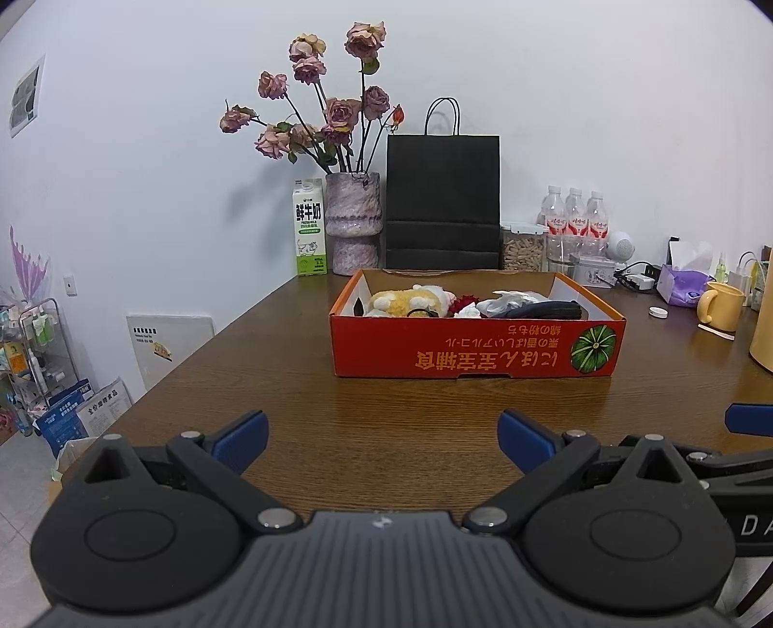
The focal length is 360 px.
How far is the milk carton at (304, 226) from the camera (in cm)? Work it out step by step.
Real size ≈ 7.1 cm
Edge pixels: (294, 227), (324, 226)
Apparent size = √((324 − 294)² + (227 − 226)²) = 30 px
Depth = focal length × real size ÷ apparent size = 360 × 7.1 ÷ 30 = 85.2 cm
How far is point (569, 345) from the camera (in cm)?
35.2
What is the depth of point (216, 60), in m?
0.773
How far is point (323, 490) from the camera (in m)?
0.239
